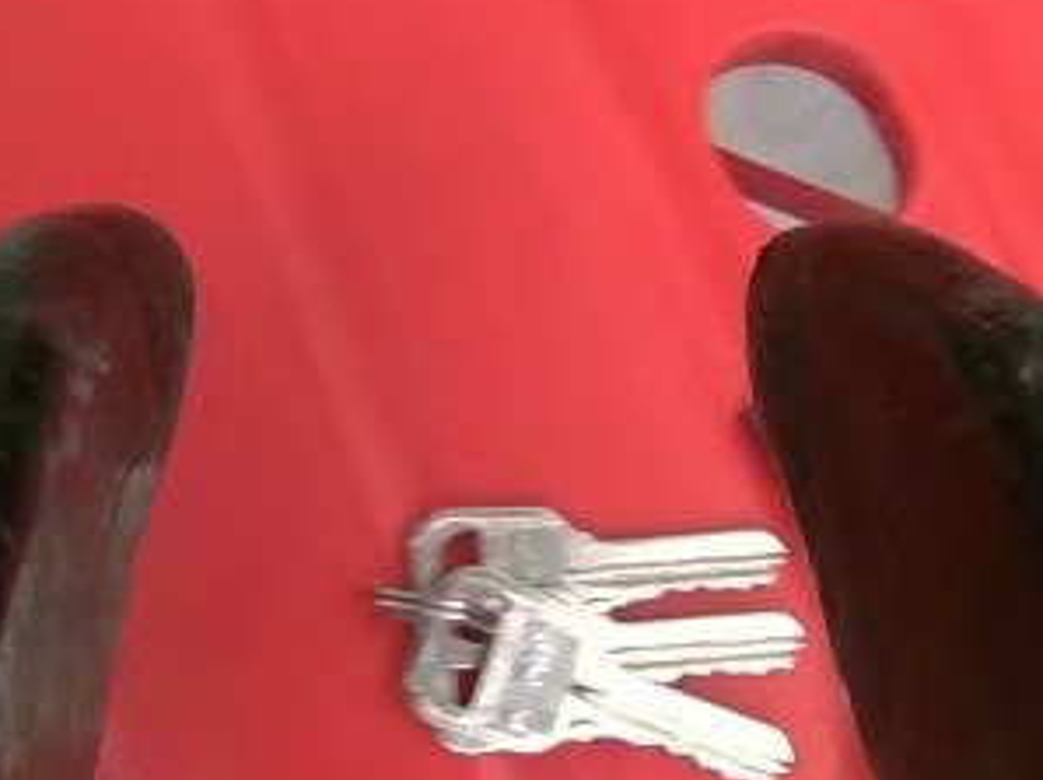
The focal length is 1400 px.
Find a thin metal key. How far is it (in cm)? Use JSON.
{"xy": [526, 543], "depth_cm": 17.1}
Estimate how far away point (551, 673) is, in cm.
16.5
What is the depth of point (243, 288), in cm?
18.4
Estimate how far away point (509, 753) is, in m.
0.163
